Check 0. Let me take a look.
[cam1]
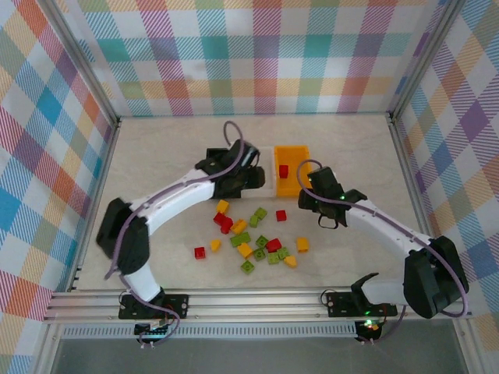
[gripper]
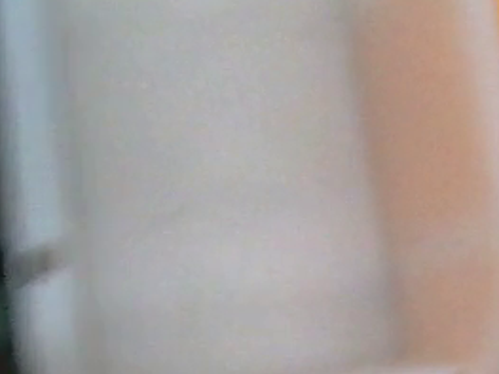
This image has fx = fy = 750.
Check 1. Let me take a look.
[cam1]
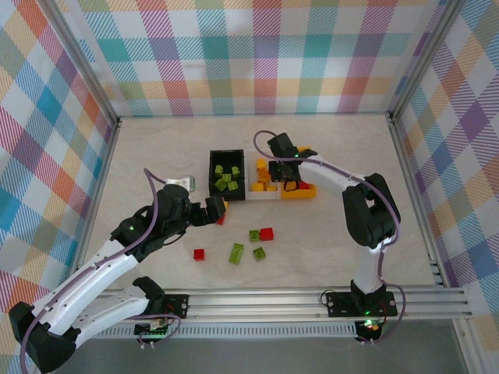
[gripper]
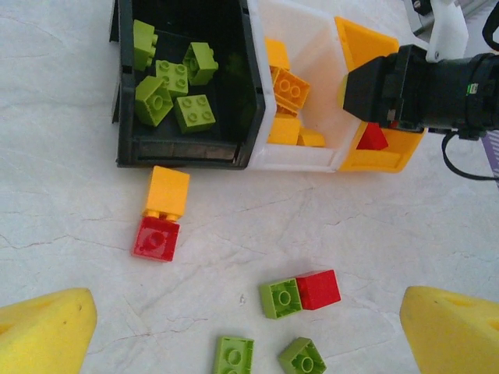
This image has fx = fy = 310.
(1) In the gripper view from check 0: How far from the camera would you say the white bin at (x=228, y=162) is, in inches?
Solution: ~9.7 inches
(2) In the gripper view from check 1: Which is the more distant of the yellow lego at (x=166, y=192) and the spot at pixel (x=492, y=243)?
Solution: the spot at pixel (x=492, y=243)
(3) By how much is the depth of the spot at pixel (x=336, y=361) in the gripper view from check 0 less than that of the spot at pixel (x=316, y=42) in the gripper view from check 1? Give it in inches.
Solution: 5.2 inches
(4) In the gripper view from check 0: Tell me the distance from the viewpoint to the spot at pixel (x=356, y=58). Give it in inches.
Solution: ~10.4 inches
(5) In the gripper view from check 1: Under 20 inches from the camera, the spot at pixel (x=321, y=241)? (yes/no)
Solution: yes
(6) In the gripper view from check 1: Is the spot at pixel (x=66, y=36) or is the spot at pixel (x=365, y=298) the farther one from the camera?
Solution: the spot at pixel (x=365, y=298)
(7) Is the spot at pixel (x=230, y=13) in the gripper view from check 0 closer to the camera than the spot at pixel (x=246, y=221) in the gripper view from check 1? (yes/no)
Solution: yes
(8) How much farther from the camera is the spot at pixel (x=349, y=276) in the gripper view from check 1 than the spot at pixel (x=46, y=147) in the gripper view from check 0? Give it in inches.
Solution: 8.0 inches
